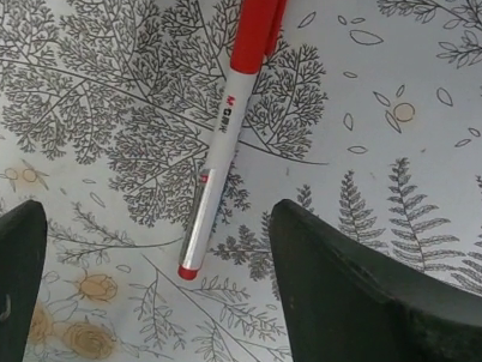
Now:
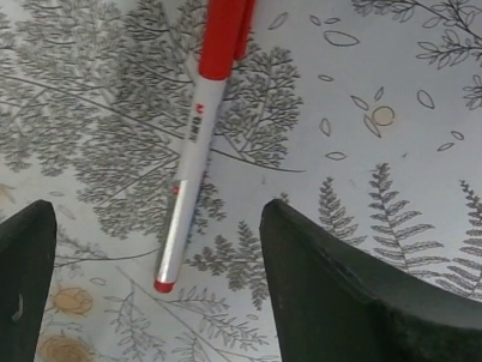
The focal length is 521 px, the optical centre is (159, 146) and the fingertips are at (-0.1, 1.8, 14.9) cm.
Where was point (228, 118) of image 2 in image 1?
[256, 111]
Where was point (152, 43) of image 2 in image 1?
[188, 39]
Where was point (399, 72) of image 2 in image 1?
[420, 70]
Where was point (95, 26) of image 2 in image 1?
[134, 22]
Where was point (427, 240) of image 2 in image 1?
[443, 234]
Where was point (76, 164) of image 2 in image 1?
[109, 153]
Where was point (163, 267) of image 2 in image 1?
[188, 256]
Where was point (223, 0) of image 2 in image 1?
[256, 0]
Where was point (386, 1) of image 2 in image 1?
[409, 3]
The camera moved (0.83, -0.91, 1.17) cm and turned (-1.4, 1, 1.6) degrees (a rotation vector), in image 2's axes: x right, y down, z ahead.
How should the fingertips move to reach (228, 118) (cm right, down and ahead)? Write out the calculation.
Match in image 1: (256, 111)
Lens distortion: small
Without the rotation = (256, 111) rotated by (1.4, -1, -1.6) degrees = (246, 96)
Disparity in y = 96 - 118 = -22 px
Pixels from centre = 96 - 146 = -50 px
Depth = (focal length * move down - pixels from centre * move ahead) / disparity = (521 * (-0.91) - (-50) * 1.17) / (-22) = (-474.11 - (-58.5)) / (-22) = -415.61 / (-22) = 18.9 cm
Right of the camera = (x - centre x) * depth / focal length = (228 - 159) * 18.9 / 521 = 2.5 cm
Down from the camera = (y - centre y) * depth / focal length = (118 - 146) * 18.9 / 521 = -1.0 cm
Offset = (right, down, depth) - fingertips = (2.5, -1.0, 18.9) - (-0.1, 1.8, 14.9) = (2.6, -2.8, 4.0) cm
Would the fingertips close on that exact spot? no
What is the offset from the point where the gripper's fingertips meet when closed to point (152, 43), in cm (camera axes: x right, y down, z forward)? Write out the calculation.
Match in image 1: (188, 39)
Lens distortion: small
Without the rotation = (188, 39) rotated by (1.4, -1, -1.6) degrees = (176, 25)
Disparity in x = 176 - 152 = 24 px
Pixels from centre = 176 - 159 = 17 px
Depth = (focal length * move right - pixels from centre * move ahead) / disparity = (521 * 0.83 - 17 * 1.17) / 24 = (432.43 - 19.89) / 24 = 412.54 / 24 = 17.2 cm
Right of the camera = (x - centre x) * depth / focal length = (152 - 159) * 17.2 / 521 = -0.2 cm
Down from the camera = (y - centre y) * depth / focal length = (43 - 146) * 17.2 / 521 = -3.4 cm
Offset = (right, down, depth) - fingertips = (-0.2, -3.4, 17.2) - (-0.1, 1.8, 14.9) = (-0.1, -5.2, 2.3) cm
Would the fingertips close on that exact spot? no
